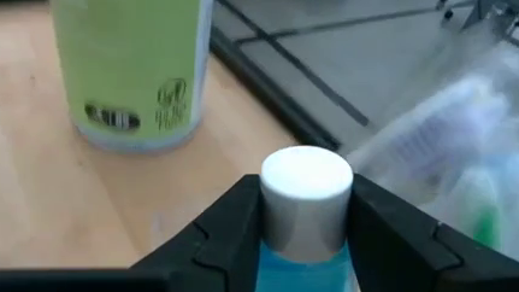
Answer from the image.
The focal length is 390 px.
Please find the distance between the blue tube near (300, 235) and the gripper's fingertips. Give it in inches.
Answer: 0.8
